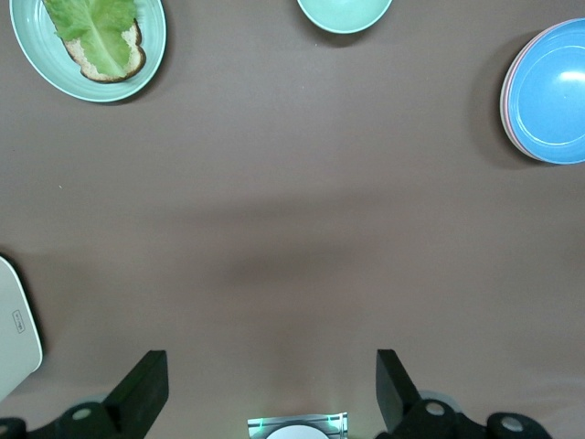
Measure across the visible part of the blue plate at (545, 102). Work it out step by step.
Actual size ≈ 17.8 cm
Opposite edges: (545, 35), (545, 160)
Size in the image = 160 - 35 = 125 px
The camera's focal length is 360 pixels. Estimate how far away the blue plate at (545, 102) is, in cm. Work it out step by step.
Distance = focal length * actual size / size in the image = 360 * 17.8 / 125 = 51.3 cm
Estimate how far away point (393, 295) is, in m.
0.620
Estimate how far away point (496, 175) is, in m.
0.569
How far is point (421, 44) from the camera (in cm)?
51.2
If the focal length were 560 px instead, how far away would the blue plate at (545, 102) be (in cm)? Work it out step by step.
Distance = focal length * actual size / size in the image = 560 * 17.8 / 125 = 79.7 cm
